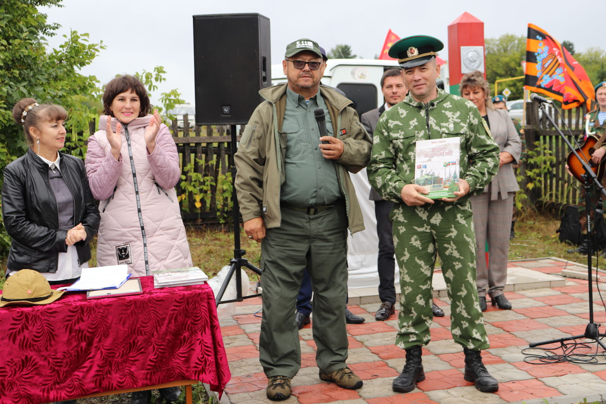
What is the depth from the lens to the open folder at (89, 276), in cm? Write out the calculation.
Edge pixels: (57, 289), (122, 283)
Actual size parallel to the image plane ≈ 35.1 cm
Size in the image = √((122 − 57)² + (289 − 283)²) = 65 px
Focal length ≈ 590 px
Depth = focal length × actual size / size in the image = 590 × 35.1 / 65 = 318.6 cm
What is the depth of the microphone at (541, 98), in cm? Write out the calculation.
Edge pixels: (530, 96), (554, 104)
Actual size parallel to the image plane ≈ 17.5 cm
Size in the image = √((554 − 530)² + (104 − 96)²) = 25 px
Depth = focal length × actual size / size in the image = 590 × 17.5 / 25 = 413.0 cm
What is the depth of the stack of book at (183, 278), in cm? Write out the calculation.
Edge pixels: (153, 281), (207, 276)
Actual size parallel to the image plane ≈ 29.0 cm
Size in the image = √((207 − 153)² + (281 − 276)²) = 54 px
Depth = focal length × actual size / size in the image = 590 × 29.0 / 54 = 316.9 cm
